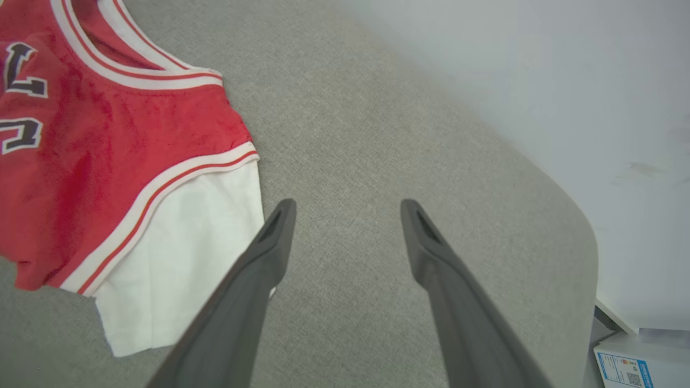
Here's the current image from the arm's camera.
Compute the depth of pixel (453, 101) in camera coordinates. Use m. 0.364 meters
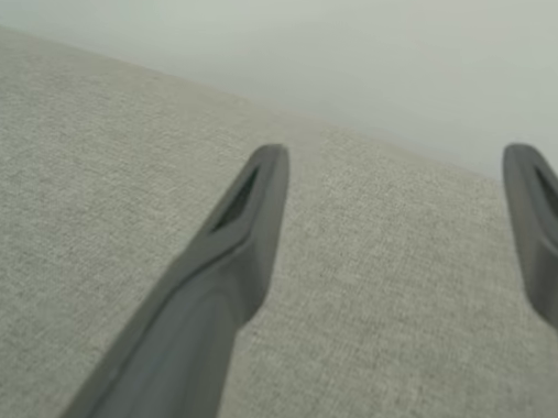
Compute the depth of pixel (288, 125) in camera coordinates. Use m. 0.332 meters
